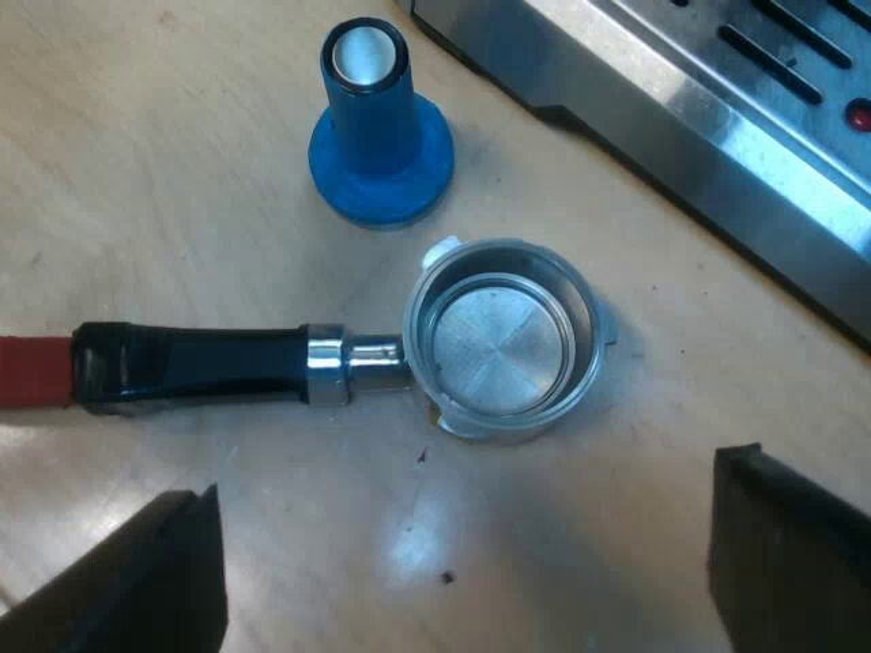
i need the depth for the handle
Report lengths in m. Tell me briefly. Measured from the camera, the handle is 0.255 m away.
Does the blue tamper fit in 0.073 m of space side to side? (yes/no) yes
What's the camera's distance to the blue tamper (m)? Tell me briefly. The camera sees the blue tamper at a depth of 0.261 m.
